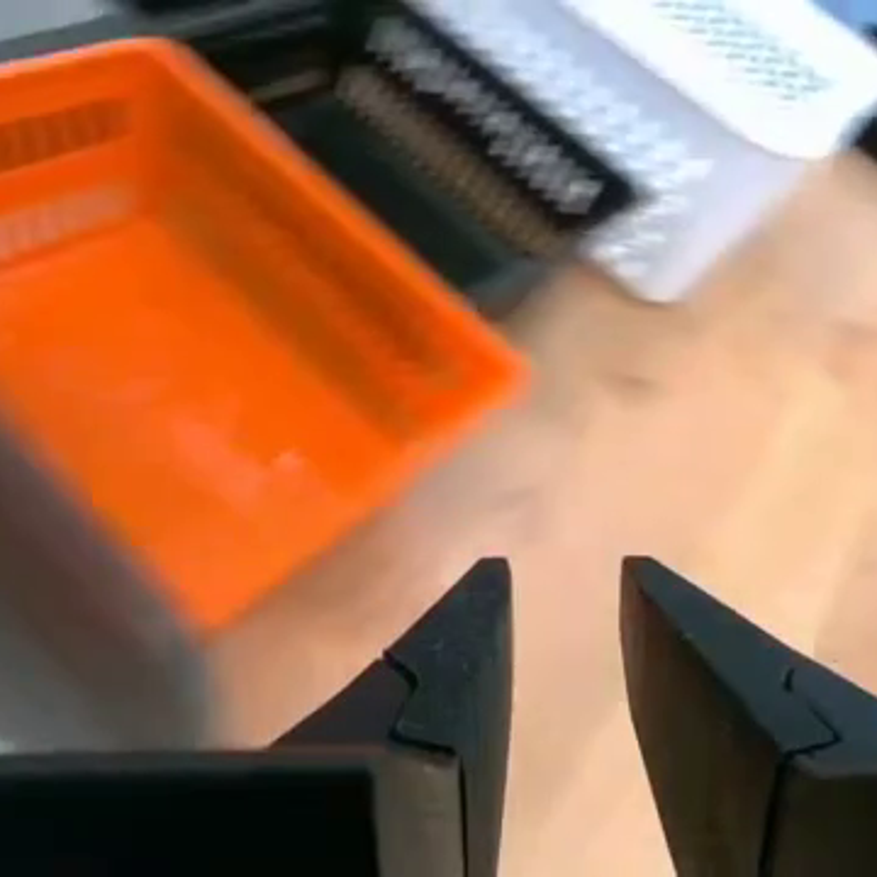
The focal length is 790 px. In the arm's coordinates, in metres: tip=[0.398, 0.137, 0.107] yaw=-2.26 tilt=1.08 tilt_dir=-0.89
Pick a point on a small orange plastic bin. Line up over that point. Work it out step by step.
Small orange plastic bin: at (198, 330)
Spot straight below the gripper: (373, 799)
Offset right in the image ≈ -0.071 m
Offset up in the image ≈ 0.128 m
Image right, in the arm's axes = (cos(yaw), sin(yaw)) = (cos(-2.26), sin(-2.26)) = (-0.636, -0.772)
Image up, in the arm's axes = (-sin(yaw), cos(yaw)) = (0.772, -0.636)
Move = offset right × image right + offset up × image up = -0.071 × (-0.636, -0.772) + 0.128 × (0.772, -0.636) = (0.144, -0.027) m
Goal = tip + move = (0.398, 0.137) + (0.144, -0.027) = (0.542, 0.110) m
Length of the move = √(0.144² + (-0.027)²) = 0.147 m
Already lined up (within 0.02 m)? 0.147 ≥ 0.02, so no
